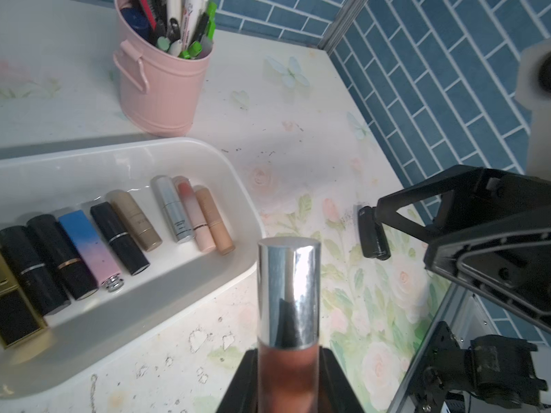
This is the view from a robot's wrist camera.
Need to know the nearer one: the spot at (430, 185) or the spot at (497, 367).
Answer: The spot at (430, 185).
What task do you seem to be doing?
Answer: I seem to be moving a cosmetic tube to or from the white tray.
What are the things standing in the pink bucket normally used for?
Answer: Writing or drawing
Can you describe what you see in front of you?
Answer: A table with a worn floral surface holds a long white tray of lipstick-like tubes and a pink bucket full of pens. A tube with a shiny silver cap is held in dark gripper fingers at the bottom of the view. Blue tiles with white grout lines run behind the table, and some black equipment is on the right.
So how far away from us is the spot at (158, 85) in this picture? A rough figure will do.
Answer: 267 mm.
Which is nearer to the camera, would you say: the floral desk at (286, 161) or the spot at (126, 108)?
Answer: The spot at (126, 108).
